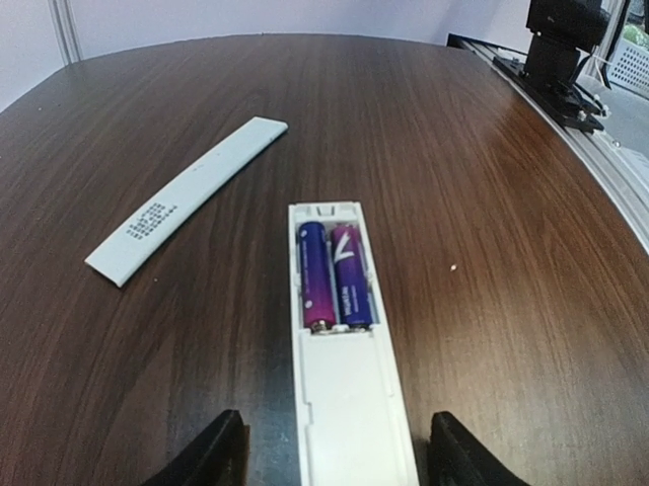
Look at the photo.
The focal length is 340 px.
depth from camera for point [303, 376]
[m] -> 0.090 metres
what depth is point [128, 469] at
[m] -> 0.083 metres
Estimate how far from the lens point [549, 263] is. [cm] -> 15.1 centimetres
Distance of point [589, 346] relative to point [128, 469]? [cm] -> 18.8 centimetres
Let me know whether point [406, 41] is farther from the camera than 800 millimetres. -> No
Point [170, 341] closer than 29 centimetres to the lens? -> Yes
